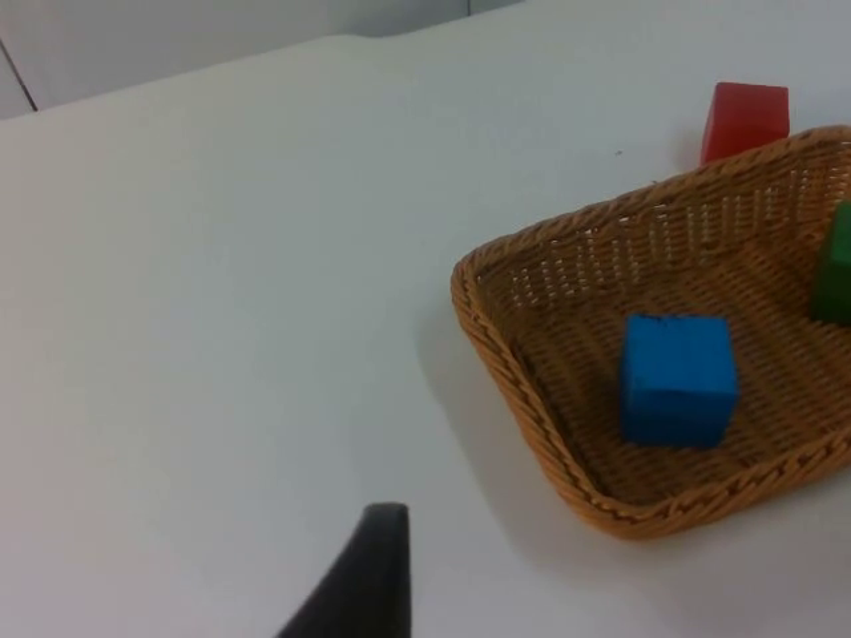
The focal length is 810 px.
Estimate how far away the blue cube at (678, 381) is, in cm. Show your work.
True size ≈ 7.0 cm
Endpoints: (677, 446), (681, 315)
Size in the image = √((681 − 677)² + (446 − 315)²) = 131 px
Depth = focal length × true size ÷ size in the image = 810 × 7.0 ÷ 131 = 43.3 cm
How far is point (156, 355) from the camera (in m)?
0.515
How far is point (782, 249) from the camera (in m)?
0.523
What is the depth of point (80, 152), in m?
0.658
